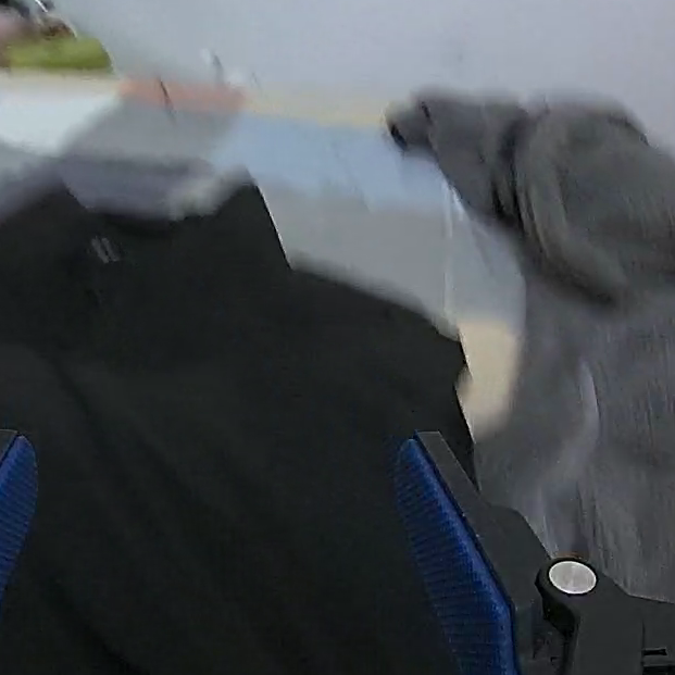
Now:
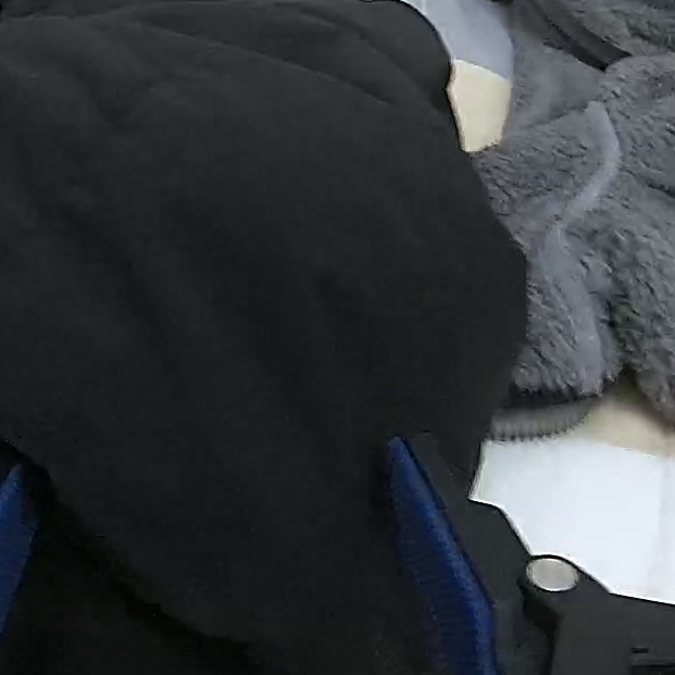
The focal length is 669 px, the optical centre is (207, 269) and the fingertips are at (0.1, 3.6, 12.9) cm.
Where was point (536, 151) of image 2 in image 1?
[533, 426]
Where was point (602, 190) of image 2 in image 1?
[580, 458]
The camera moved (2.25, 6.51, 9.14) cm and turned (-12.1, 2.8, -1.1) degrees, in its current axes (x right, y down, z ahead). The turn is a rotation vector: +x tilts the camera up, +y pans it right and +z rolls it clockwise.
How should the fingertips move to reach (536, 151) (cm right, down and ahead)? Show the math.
Match in image 1: (533, 426)
Lens distortion: too large to triangulate
Estimated depth ~ 24.9 cm
Right of the camera ~ 13.6 cm
Down from the camera ~ -4.9 cm
From the fingertips = (right, down, depth) - fingertips = (13.6, -4.9, 24.9) - (0.1, 3.6, 12.9) = (13.5, -8.5, 12.0) cm
Would closing now pinch that exact spot? no
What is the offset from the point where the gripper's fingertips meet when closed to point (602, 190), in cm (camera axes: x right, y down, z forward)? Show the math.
Match in image 1: (580, 458)
Lens distortion: too large to triangulate
Estimated depth ~ 21.7 cm
Right of the camera ~ 14.8 cm
Down from the camera ~ -2.9 cm
From the fingertips = (right, down, depth) - fingertips = (14.8, -2.9, 21.7) - (0.1, 3.6, 12.9) = (14.7, -6.5, 8.8) cm
Would closing now pinch that exact spot? no
